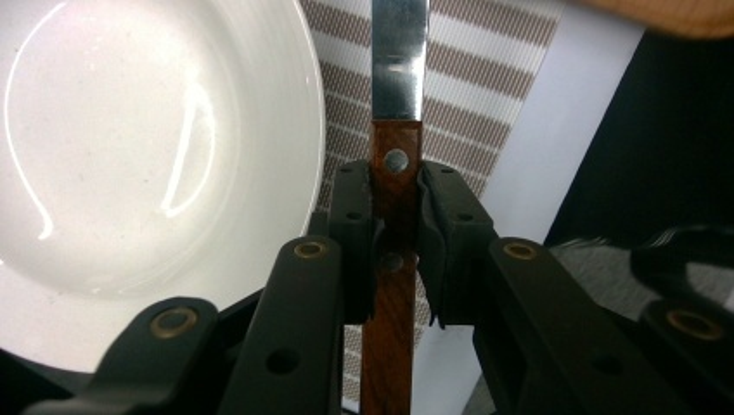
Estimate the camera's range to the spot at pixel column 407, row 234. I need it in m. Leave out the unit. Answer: 0.099
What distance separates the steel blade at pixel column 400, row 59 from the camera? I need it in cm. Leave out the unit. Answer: 9.5
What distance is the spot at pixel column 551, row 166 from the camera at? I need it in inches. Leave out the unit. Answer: 6.4
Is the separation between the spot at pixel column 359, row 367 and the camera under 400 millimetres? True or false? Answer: true
